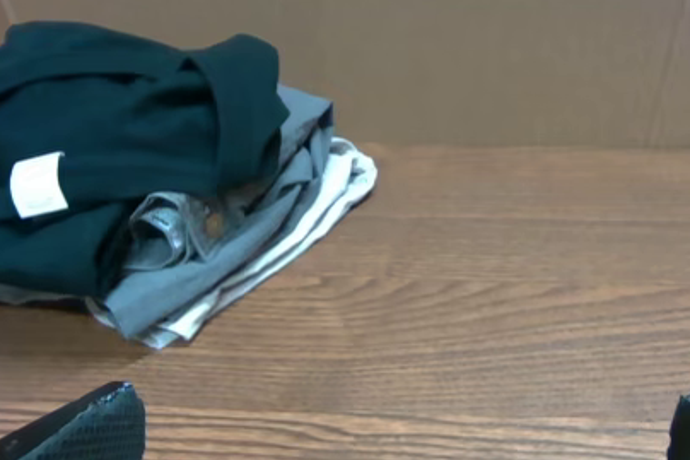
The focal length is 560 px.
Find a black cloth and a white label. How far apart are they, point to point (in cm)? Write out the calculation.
Black cloth: at (159, 115), depth: about 33.4 cm
White label: at (35, 175), depth: about 30.3 cm
Offset in the image plane: about 6.7 cm
Depth offset = 33.4 - 30.3 = 3.1 cm
Total distance = sqrt(offset in the image plane^2 + depth offset^2) = sqrt(6.7^2 + 3.1^2) = 7.4 cm
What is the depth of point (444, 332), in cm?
35.6
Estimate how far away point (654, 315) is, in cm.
37.0
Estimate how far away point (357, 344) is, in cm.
34.7
